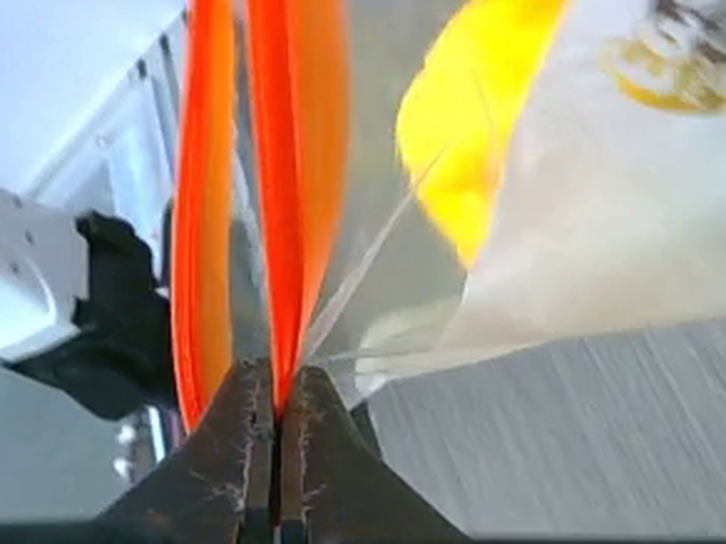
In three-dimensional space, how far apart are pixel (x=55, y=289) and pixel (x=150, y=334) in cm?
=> 6.4
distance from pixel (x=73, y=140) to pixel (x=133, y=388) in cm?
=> 37.8
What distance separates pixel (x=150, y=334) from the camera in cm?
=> 47.9
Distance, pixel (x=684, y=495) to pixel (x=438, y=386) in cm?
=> 13.1
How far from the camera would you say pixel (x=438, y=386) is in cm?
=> 46.9
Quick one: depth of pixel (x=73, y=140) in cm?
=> 79.7
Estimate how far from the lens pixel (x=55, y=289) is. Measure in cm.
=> 42.9
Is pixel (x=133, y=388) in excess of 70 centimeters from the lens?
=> No
